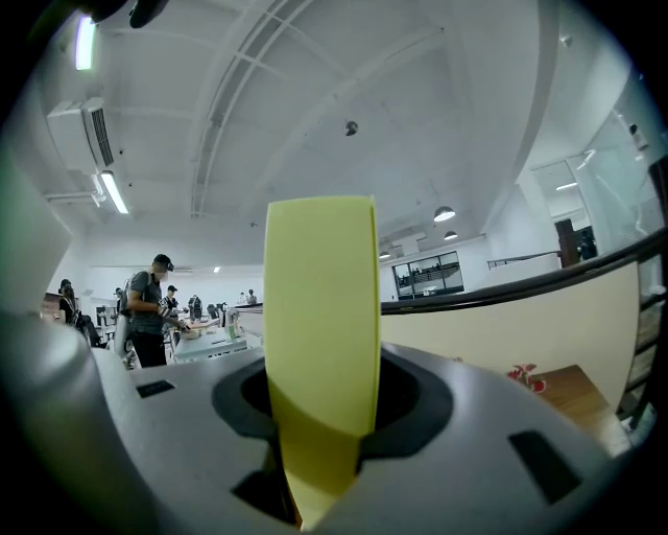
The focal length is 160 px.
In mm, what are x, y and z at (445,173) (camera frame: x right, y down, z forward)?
(2693, -2179, 3081)

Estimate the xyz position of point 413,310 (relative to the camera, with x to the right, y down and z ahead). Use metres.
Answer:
(0.279, 0.168, 0.511)

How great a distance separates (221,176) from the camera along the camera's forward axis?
2423mm

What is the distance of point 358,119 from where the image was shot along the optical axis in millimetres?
1898

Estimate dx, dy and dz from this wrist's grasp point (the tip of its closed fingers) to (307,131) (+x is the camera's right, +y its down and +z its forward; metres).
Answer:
(-0.419, -2.108, 1.907)

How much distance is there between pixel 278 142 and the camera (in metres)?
2.112

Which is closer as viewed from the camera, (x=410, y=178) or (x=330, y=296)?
(x=330, y=296)

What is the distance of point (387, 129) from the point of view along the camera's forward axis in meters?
2.079

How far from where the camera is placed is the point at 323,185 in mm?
3426

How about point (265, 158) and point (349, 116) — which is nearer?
point (349, 116)

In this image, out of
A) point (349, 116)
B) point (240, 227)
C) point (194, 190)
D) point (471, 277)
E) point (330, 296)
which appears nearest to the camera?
point (330, 296)

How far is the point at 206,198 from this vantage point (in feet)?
9.270

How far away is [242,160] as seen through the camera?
2.252 metres

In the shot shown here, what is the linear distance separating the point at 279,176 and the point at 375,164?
1.996 meters

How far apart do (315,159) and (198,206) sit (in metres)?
2.864

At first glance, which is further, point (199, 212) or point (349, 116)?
point (199, 212)

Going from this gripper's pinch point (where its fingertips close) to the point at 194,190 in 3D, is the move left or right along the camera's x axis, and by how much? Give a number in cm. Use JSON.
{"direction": "left", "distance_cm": 273.6}

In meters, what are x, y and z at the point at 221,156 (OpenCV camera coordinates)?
(-1.894, -1.794, 2.001)

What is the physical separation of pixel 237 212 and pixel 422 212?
5735 mm

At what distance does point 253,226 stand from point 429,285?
698.9 cm

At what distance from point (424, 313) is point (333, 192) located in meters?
3.817

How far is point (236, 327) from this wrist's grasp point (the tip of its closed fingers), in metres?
1.773

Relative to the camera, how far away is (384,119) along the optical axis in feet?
6.237

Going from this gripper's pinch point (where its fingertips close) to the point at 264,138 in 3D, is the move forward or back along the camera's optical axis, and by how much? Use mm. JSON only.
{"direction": "forward", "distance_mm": 1855}

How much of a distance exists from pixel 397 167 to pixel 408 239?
3496mm

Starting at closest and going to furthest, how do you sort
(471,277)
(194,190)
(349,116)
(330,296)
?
(330,296) → (349,116) → (194,190) → (471,277)

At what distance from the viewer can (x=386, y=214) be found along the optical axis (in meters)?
4.932
